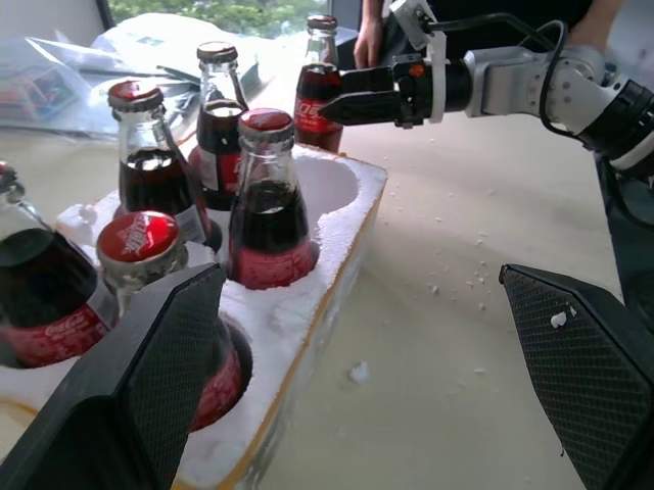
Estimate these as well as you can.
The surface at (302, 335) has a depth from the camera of twenty-one centimetres.
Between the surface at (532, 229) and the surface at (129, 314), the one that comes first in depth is the surface at (129, 314).
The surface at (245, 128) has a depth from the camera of nineteen centimetres.
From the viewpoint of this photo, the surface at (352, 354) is thirty-one centimetres away.
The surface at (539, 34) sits thirty-two centimetres from the camera.
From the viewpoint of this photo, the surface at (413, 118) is thirty-five centimetres away.
